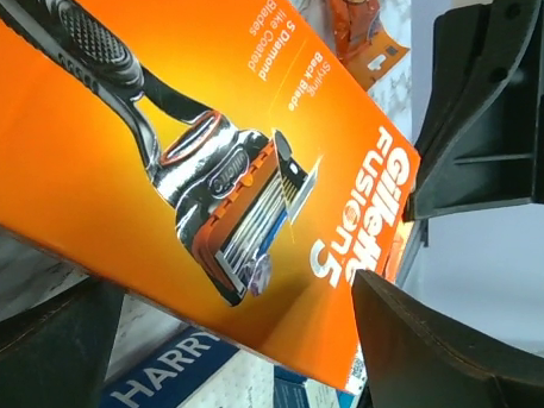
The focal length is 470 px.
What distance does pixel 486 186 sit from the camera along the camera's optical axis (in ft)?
0.768

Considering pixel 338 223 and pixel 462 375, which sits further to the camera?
pixel 338 223

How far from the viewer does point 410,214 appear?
0.665 ft

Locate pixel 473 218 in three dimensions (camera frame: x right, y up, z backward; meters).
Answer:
(0.300, -0.022, -0.702)

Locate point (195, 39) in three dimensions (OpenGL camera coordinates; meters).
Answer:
(-0.019, 0.041, -0.118)

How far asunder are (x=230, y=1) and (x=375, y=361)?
0.103 metres

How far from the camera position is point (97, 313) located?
0.122m

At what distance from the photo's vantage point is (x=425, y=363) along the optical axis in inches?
3.40

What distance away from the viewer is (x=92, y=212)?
0.099 metres

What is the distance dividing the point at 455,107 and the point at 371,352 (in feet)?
0.473

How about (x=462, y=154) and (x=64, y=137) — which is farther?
(x=462, y=154)

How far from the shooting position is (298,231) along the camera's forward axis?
0.146 meters

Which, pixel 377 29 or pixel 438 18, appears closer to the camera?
pixel 438 18

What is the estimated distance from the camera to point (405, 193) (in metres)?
0.191

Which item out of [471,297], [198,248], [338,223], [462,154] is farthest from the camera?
[471,297]

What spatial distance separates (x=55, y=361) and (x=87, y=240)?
2.6 cm

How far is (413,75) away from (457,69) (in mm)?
381

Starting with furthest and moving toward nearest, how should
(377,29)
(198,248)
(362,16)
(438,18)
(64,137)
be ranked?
(377,29), (362,16), (438,18), (198,248), (64,137)

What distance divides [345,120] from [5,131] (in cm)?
10.9

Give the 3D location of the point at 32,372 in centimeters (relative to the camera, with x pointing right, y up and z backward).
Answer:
(-4.6, -3.3, -8.7)

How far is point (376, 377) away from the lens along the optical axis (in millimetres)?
121

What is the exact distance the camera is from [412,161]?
0.194 meters

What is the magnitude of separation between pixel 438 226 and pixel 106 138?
69.8 centimetres
